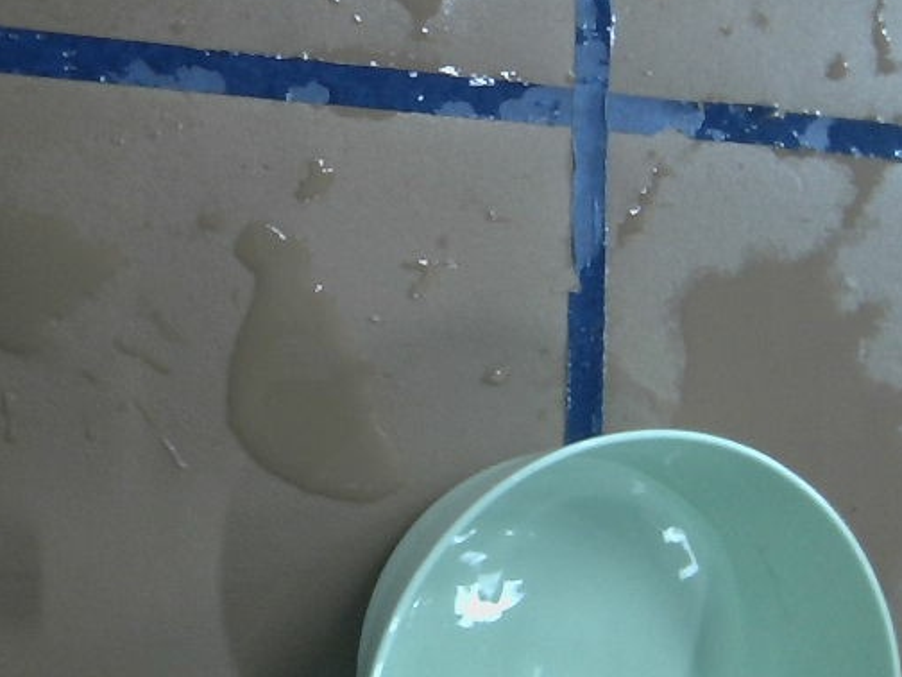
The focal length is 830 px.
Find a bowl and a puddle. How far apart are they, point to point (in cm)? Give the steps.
Bowl: at (632, 582), depth ≈ 20.6 cm
Puddle: at (301, 394), depth ≈ 19.3 cm
Offset in the image plane ≈ 9.4 cm
Depth offset = 20.6 − 19.3 = 1.3 cm
Distance = √(offset in the image plane² + depth offset²) = √(9.4² + 1.3²) = 9.5 cm
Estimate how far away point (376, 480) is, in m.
0.197
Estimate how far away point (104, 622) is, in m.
0.183
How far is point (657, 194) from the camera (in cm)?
21.5
